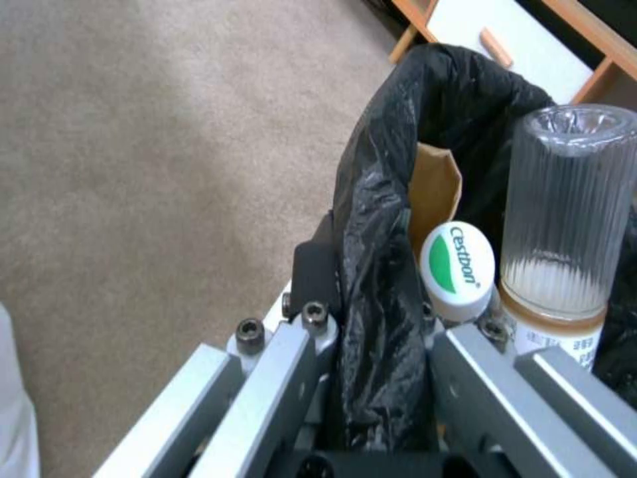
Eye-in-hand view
Which is the closer of the two, pixel (110, 425) or pixel (424, 137)?
pixel (424, 137)
distance camera pixel (436, 133)
~16.4 centimetres
Tell me how far it is between pixel (177, 47) and pixel (110, 425).
~67.1 centimetres
Distance from pixel (115, 228) to pixel (424, 137)?
~51.6 centimetres
Report the depth value at pixel (546, 259).
~16.1 centimetres
Compared with pixel (115, 228), is pixel (199, 24) farther from the camera? (yes/no)
yes
From this vantage point, how far off is pixel (177, 47)?
~79.6 centimetres
